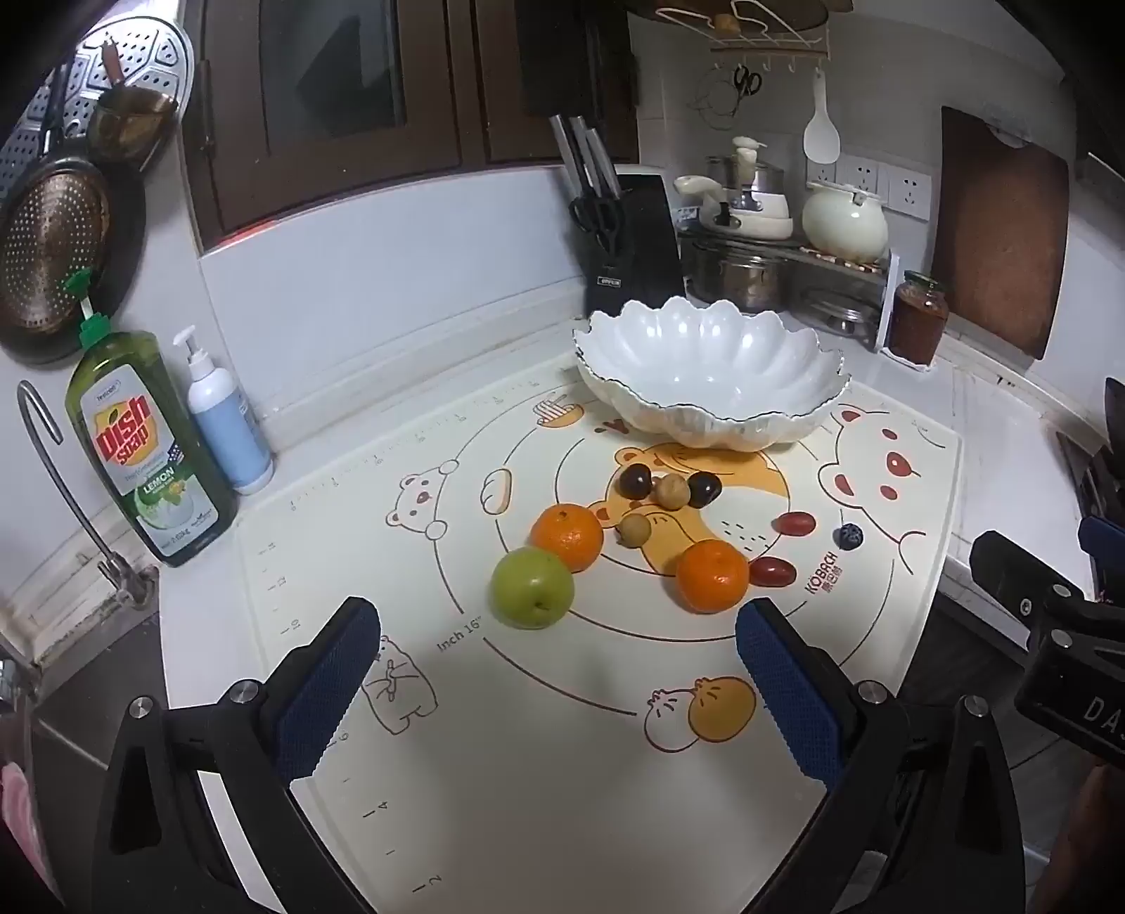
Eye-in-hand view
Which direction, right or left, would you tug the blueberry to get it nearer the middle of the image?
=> Left
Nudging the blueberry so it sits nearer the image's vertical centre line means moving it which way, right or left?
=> Left
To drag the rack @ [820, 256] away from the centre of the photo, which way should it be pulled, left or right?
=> Right
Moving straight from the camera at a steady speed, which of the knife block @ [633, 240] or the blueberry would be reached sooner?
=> The blueberry
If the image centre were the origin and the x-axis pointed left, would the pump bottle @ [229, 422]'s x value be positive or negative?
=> Positive
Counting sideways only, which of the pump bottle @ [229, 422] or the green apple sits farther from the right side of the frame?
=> The pump bottle
